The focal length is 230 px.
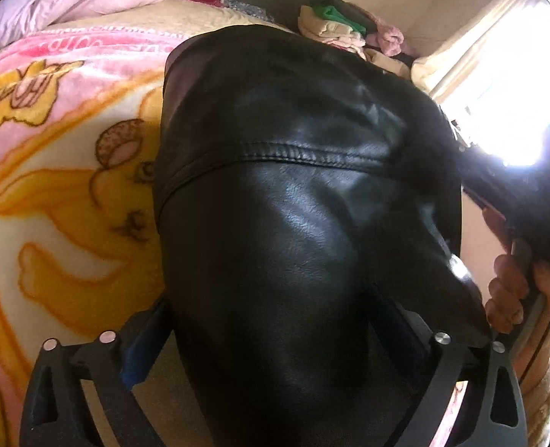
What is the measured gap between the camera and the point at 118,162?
0.15m

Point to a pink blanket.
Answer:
[45,173]

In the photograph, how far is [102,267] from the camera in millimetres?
112

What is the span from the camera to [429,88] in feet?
3.89

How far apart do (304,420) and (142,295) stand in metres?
0.11

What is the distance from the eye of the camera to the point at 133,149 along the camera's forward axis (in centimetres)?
16.7

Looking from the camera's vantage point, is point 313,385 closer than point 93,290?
Yes

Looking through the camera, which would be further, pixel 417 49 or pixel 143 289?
pixel 417 49

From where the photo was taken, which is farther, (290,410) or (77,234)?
(77,234)

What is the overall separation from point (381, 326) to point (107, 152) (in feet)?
0.72

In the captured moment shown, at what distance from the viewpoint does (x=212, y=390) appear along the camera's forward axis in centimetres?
7.7

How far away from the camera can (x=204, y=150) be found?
94 mm

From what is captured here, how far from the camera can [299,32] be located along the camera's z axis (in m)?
1.17

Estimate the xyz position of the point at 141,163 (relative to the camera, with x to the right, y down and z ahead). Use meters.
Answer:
(-0.107, -0.049, 0.165)

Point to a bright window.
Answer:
[521,77]

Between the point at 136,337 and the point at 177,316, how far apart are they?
0.99 inches

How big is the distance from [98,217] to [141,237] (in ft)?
0.11

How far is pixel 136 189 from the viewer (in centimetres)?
15.1

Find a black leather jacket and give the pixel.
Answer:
(292, 211)

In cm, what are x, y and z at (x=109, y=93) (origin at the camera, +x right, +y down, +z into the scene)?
(-18.0, -14.3, 18.2)
